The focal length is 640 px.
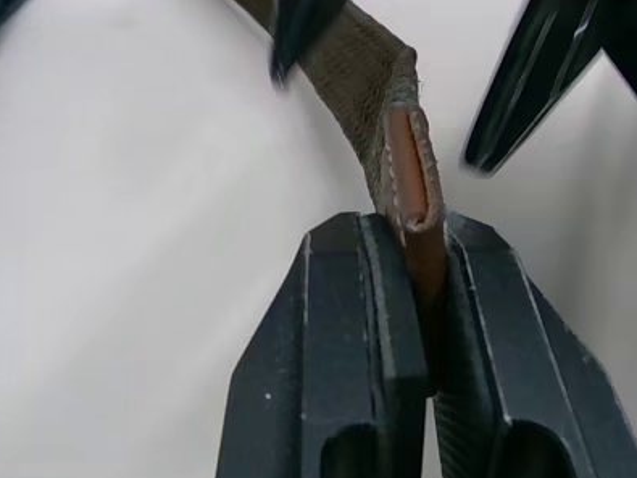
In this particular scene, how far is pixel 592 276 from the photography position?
196mm

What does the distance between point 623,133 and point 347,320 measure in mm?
246

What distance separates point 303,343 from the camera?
0.064 m

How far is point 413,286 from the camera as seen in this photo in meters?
0.073

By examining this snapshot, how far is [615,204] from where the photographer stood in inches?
8.92

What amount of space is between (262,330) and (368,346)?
0.040ft

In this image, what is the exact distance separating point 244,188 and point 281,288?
12.7 centimetres

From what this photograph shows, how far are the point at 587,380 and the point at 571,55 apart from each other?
0.267 ft

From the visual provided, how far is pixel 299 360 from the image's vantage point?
0.209ft

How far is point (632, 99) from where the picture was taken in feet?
0.962

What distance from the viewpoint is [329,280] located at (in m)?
0.070

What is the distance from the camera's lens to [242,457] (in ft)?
0.190

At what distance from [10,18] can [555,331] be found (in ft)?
0.819

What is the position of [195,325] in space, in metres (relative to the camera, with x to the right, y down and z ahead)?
(-0.030, 0.021, 0.158)

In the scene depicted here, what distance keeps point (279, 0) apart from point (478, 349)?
94 millimetres

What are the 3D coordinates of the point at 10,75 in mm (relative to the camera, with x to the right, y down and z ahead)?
(-106, -56, 220)

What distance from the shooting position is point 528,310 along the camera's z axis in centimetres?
6.6

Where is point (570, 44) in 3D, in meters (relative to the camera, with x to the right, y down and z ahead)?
(0.050, -0.038, 0.121)
